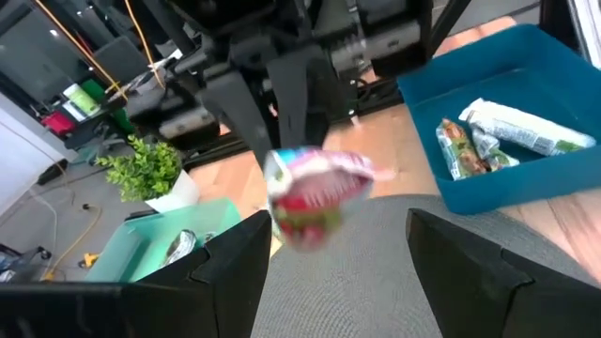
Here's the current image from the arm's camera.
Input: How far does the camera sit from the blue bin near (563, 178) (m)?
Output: 0.287 meters.
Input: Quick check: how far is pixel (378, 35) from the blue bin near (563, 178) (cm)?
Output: 25.5 centimeters.
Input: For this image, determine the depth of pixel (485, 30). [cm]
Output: 58.2 centimeters.
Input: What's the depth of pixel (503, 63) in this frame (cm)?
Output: 45.4 centimeters.
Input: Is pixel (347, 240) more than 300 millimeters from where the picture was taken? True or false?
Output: True.
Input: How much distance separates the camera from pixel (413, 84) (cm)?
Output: 48.6 centimeters.
